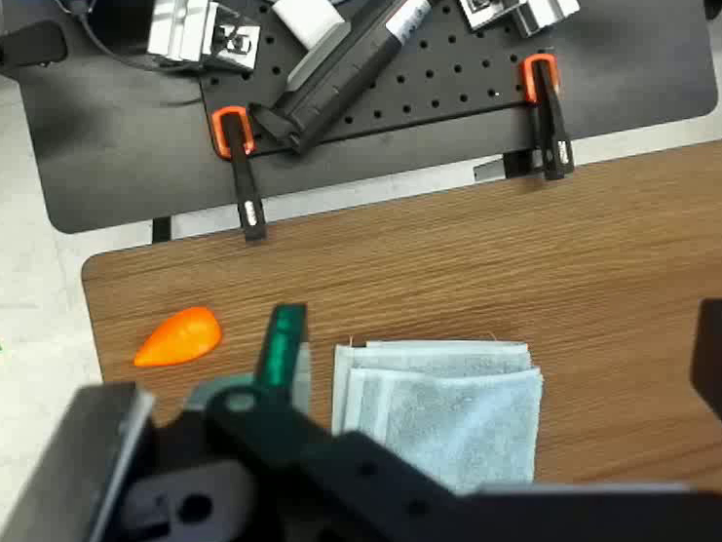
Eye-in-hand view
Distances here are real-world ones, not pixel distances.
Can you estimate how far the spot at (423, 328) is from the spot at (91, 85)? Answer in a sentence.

As the crow flies, the spot at (91, 85) to the spot at (423, 328) is 34.8 cm.

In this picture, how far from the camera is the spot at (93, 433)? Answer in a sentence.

The range from the camera to the spot at (93, 433) is 10.6 cm.

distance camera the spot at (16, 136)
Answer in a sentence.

From the look of it, the spot at (16, 136) is 132.5 cm from the camera.

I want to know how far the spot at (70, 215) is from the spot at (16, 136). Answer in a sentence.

In the real scene, the spot at (70, 215) and the spot at (16, 136) are separated by 84.4 cm, point to point.

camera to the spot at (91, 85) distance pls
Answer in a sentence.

The spot at (91, 85) lies at roughly 59.5 cm from the camera.

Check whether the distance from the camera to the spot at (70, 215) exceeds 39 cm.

yes

